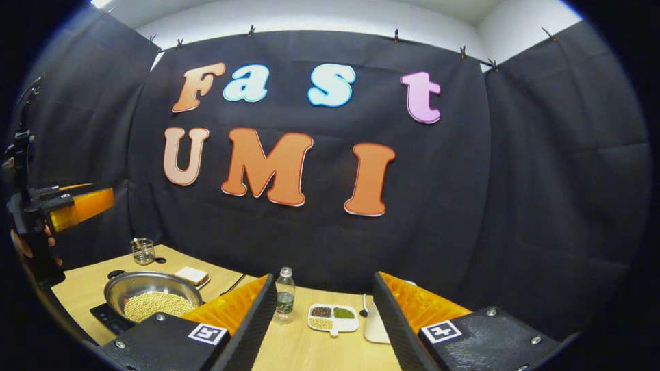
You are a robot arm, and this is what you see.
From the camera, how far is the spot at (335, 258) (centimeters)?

Roughly 68.0 cm from the viewpoint.

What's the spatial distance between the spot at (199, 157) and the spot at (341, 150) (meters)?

Straight line: 0.492 m.

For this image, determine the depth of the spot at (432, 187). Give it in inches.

Roughly 25.6 in.

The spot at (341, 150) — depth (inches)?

Depth: 25.8 in.

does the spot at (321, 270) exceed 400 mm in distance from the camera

Yes

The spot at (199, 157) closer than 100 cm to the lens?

Yes

